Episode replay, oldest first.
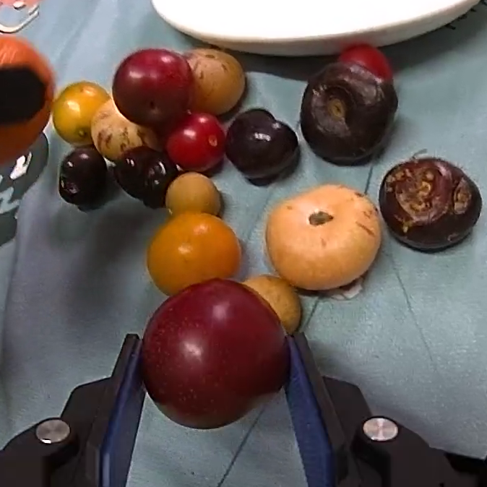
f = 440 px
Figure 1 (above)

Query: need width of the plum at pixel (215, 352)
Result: About 3.8 cm
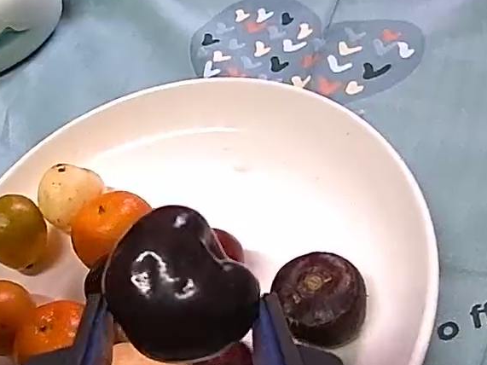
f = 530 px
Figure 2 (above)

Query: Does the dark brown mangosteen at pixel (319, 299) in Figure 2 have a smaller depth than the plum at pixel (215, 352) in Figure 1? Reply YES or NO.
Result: NO
